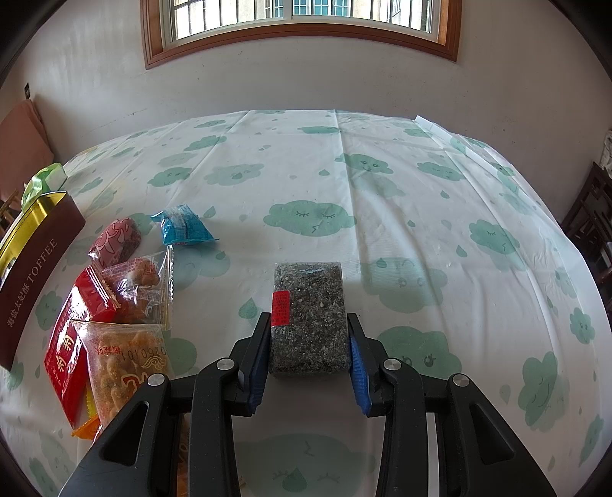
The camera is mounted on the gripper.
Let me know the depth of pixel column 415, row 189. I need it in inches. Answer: Estimated at 8.9 in.
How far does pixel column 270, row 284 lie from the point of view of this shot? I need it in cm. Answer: The camera is 15.0 cm from pixel column 270, row 284.
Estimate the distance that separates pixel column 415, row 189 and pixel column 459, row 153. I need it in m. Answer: My estimate is 0.194 m.
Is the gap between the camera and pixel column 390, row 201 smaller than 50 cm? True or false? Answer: True
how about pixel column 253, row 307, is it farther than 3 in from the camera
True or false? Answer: True
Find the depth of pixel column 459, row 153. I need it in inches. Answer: 12.1 in from the camera.
